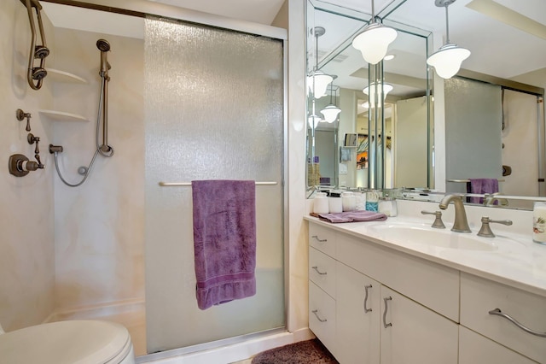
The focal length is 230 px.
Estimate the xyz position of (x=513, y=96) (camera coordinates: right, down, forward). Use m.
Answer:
(1.00, -0.36, 0.96)

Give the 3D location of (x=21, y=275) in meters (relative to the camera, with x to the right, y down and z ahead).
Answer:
(-1.49, 0.55, 1.37)

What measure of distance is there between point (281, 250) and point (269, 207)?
0.30 m

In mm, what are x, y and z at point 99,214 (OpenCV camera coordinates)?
(-1400, 258, 1864)

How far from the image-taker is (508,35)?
1.00 meters

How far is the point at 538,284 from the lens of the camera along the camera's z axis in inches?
19.6

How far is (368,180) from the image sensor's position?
1696mm

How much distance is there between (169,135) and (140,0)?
2.29 feet

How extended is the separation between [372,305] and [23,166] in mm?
1973

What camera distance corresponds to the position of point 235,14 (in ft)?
5.65

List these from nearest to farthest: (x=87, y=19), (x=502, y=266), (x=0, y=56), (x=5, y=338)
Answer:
(x=502, y=266) < (x=5, y=338) < (x=0, y=56) < (x=87, y=19)

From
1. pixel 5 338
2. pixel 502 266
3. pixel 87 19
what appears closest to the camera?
pixel 502 266

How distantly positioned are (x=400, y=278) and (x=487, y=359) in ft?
0.93

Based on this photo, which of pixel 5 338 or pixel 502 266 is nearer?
pixel 502 266

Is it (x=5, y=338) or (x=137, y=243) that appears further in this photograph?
(x=137, y=243)

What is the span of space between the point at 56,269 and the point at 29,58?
147cm

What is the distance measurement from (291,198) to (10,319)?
168 centimetres

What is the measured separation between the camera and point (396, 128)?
156 cm

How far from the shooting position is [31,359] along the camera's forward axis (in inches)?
27.2

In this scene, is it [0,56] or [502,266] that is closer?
[502,266]

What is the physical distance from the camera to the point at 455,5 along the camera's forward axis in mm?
1169

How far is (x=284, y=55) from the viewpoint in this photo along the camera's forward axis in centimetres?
150

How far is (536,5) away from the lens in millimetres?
891
